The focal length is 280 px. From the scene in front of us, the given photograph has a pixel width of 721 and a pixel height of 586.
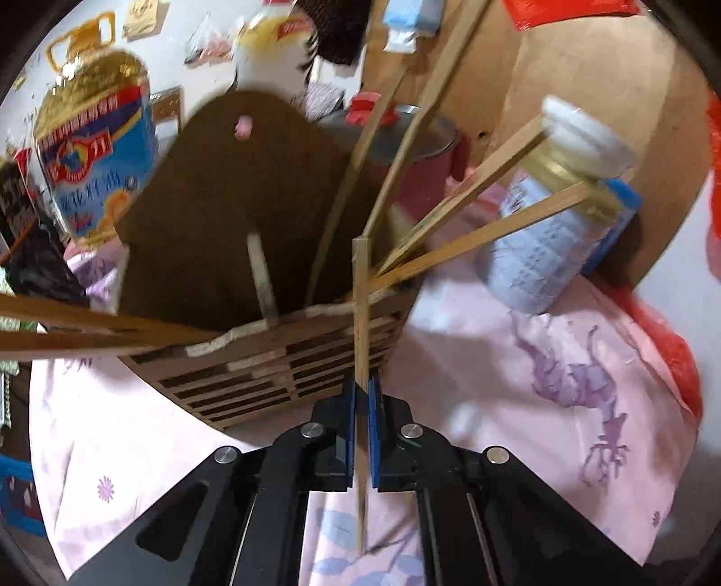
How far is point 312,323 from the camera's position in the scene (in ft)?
0.375

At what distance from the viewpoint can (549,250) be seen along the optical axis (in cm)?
22.8

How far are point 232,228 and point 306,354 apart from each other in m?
0.071

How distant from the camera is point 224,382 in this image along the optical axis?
123 millimetres

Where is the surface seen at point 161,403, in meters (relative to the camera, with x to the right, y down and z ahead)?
(-0.169, 0.081, 0.177)

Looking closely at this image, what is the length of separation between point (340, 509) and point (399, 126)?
320mm

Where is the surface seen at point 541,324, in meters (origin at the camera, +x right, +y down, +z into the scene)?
(0.215, 0.021, 0.283)

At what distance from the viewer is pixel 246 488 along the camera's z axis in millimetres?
61

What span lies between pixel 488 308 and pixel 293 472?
0.277 meters

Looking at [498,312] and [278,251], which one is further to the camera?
[498,312]

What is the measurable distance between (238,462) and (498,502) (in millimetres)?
69

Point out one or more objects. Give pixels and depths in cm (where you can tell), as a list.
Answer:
- slatted wooden chopstick holder [253, 383]: 13.5 cm
- single bamboo chopstick [361, 325]: 10.7 cm
- desk [518, 406]: 21.9 cm
- white cap [584, 137]
- cooking oil jug [95, 153]

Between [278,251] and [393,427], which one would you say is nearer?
[393,427]

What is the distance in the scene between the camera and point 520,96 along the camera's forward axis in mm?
390

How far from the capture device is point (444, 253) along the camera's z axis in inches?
4.11

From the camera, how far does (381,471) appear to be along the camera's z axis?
68 mm

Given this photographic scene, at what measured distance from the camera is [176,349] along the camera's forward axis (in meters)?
0.093

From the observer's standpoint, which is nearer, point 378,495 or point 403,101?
point 378,495
